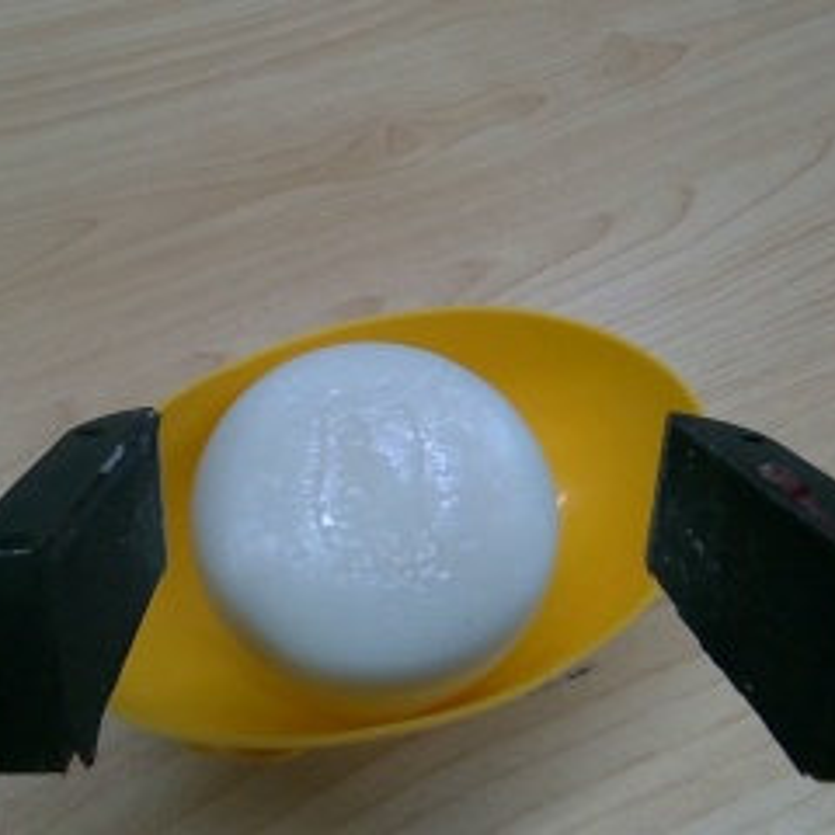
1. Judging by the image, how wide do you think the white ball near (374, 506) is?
The real width of the white ball near (374, 506) is roughly 62 millimeters.
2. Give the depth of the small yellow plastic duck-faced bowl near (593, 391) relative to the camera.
The camera's distance to the small yellow plastic duck-faced bowl near (593, 391) comes out to 159 millimeters.
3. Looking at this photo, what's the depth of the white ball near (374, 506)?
The z-distance from the camera to the white ball near (374, 506) is 126 millimeters.
